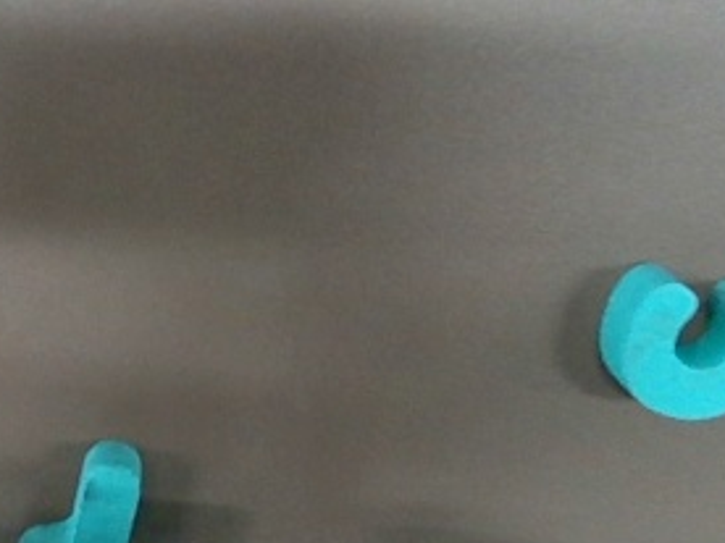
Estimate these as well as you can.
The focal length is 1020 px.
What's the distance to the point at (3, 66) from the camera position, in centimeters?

From the viewpoint of this photo, the point at (3, 66) is 13.2 centimeters away.

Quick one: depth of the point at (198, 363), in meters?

The point at (198, 363) appears at a camera distance of 0.153 meters.

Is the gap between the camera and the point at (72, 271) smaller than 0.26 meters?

yes

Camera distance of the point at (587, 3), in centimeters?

Seen from the camera, the point at (587, 3) lies at a depth of 14.7 centimeters.

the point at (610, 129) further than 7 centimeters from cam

yes

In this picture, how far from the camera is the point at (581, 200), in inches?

From the viewpoint of this photo, the point at (581, 200) is 6.2 inches away.

